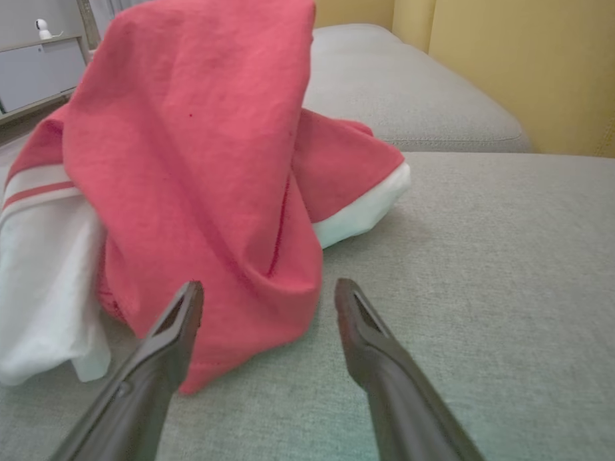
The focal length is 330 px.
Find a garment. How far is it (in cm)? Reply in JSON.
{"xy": [197, 171], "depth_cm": 14.0}
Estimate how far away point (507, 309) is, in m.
0.165
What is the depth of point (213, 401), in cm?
14.4
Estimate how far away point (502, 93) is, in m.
0.648
